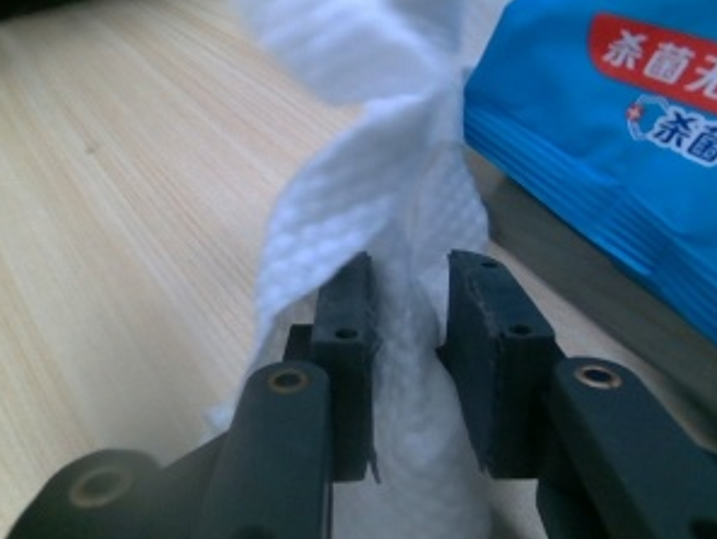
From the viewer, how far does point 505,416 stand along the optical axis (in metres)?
0.074

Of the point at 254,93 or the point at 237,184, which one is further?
the point at 254,93

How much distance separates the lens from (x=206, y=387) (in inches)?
5.07

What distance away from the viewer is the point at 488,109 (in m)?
0.123

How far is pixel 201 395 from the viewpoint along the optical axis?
128 mm

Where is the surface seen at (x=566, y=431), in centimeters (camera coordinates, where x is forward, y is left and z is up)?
(6.3, -2.5, -2.0)

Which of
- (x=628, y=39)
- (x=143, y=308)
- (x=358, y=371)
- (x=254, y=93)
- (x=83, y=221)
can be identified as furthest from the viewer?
(x=254, y=93)

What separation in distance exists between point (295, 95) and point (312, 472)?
157 mm

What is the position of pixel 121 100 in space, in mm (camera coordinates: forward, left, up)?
(203, 92, 66)

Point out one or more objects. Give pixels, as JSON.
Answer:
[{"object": "wipe", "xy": [385, 158]}]

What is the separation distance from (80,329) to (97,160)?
0.070m

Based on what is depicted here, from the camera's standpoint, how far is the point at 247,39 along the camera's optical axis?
0.693 ft

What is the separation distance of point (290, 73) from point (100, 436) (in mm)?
134

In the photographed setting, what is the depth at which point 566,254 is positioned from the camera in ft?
0.429

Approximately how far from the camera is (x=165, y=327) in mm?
141

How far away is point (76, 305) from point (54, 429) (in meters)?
0.036

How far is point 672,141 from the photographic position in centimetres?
9.7

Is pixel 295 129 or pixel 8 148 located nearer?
pixel 295 129
